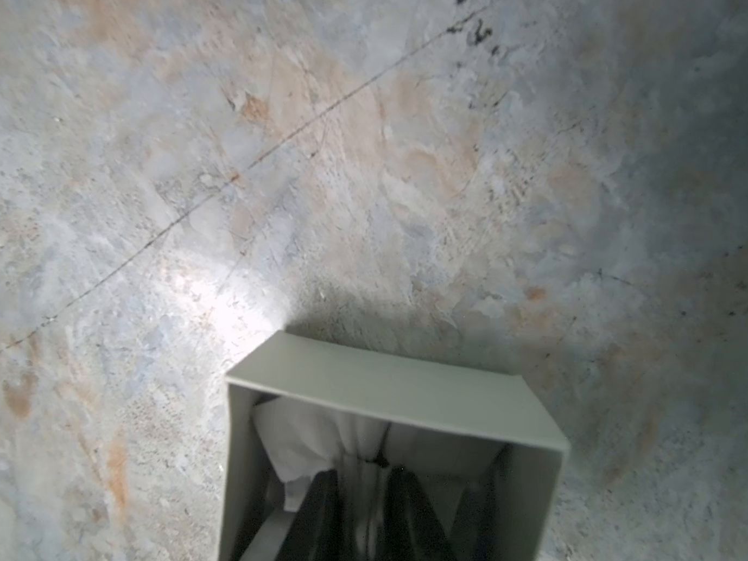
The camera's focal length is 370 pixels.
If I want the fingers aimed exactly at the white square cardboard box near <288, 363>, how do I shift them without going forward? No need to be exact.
Left by 2 cm, up by 3 cm
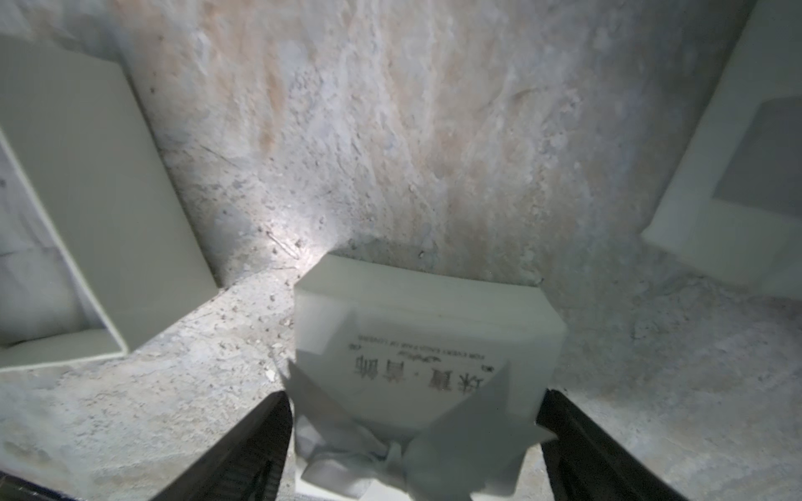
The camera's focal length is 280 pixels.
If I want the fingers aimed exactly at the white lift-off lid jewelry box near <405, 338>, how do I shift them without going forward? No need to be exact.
Left by 0 cm, up by 3 cm
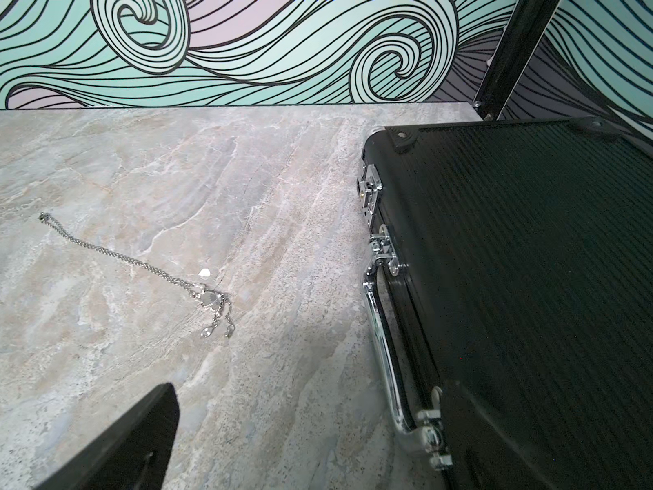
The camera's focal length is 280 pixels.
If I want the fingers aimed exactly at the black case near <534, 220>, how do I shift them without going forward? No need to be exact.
Right by 14 cm, up by 3 cm
